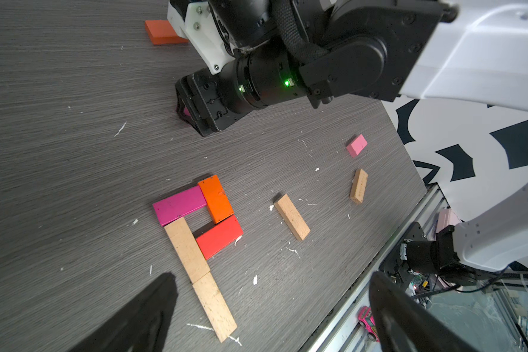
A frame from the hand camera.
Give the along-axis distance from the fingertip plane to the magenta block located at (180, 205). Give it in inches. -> 6.0 inches.
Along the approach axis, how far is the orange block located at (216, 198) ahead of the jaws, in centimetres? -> 17.7 centimetres forward.
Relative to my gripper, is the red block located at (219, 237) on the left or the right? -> Left, no doubt.
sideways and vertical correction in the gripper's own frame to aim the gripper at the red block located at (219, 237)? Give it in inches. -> The alignment correction needed for the red block located at (219, 237) in the tool frame is 2.6 inches left and 4.4 inches down.
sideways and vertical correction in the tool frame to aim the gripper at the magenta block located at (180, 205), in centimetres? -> It's 11.4 centimetres left and 6.6 centimetres down in the gripper's frame.
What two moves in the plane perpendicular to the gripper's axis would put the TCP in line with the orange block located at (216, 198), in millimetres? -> Aligning the claw with the orange block located at (216, 198) in the gripper's frame takes 74 millimetres left and 73 millimetres down.
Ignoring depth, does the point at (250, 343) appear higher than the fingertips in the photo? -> No.
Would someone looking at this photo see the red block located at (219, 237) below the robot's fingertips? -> No.
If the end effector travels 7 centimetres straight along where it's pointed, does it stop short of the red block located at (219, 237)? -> Yes.
